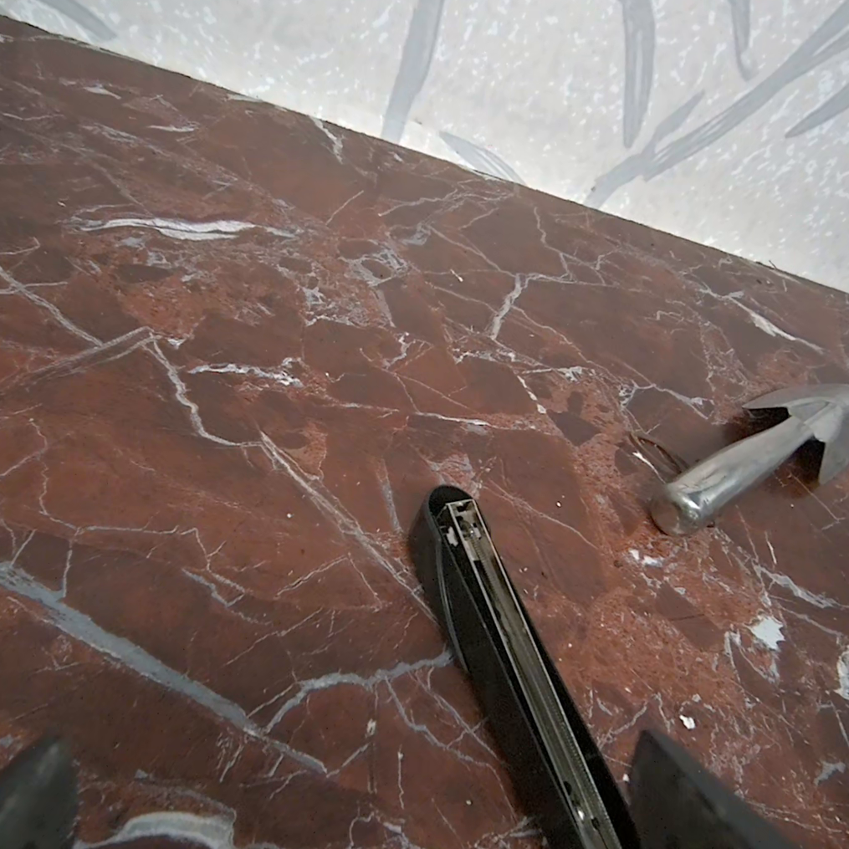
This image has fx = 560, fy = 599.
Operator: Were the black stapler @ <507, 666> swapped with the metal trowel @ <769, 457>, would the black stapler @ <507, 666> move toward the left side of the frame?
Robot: no
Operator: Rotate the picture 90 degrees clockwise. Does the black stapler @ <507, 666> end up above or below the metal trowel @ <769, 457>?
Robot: above
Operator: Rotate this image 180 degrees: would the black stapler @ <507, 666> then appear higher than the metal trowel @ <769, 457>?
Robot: yes
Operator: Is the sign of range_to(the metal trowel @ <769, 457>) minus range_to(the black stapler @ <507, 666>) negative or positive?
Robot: positive
